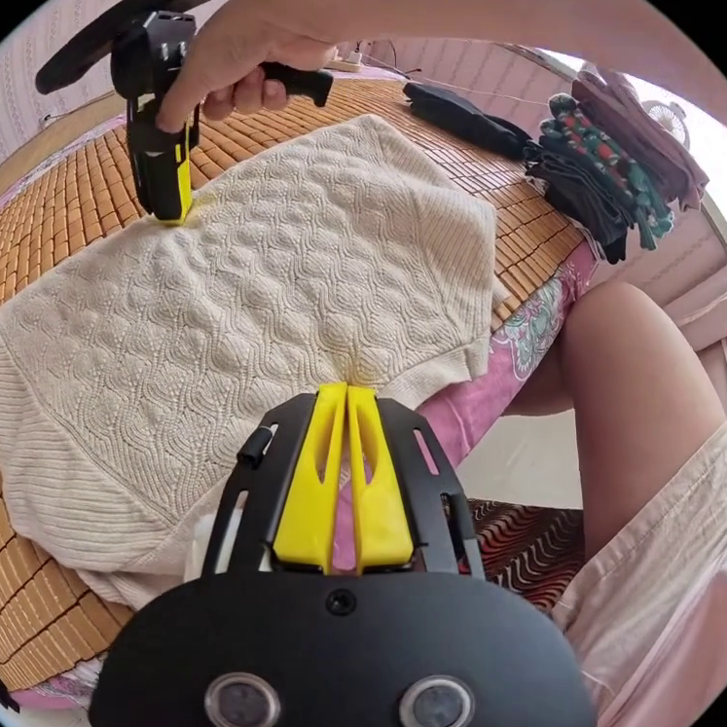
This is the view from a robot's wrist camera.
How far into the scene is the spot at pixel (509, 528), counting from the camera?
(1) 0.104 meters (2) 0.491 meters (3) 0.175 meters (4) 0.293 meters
(4)
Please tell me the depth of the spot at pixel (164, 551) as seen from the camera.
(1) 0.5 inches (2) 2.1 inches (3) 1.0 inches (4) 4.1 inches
(4)
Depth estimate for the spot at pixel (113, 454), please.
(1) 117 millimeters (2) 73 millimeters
(1)
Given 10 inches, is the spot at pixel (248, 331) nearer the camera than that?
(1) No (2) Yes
(2)
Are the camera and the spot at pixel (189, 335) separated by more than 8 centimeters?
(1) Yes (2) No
(1)
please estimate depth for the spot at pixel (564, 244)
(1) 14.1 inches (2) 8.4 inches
(1)
